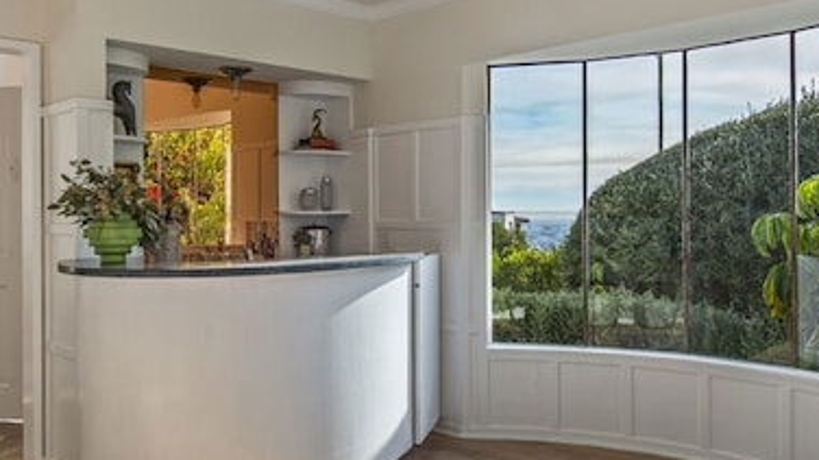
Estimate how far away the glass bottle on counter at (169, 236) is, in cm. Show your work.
Edge pixels: (170, 209), (170, 265)
Real span ≈ 27.2 cm
Span in the image = 265 − 209 = 56 px
Focal length ≈ 790 px
Distance = focal length × real span / span in the image = 790 × 27.2 / 56 = 383.7 cm
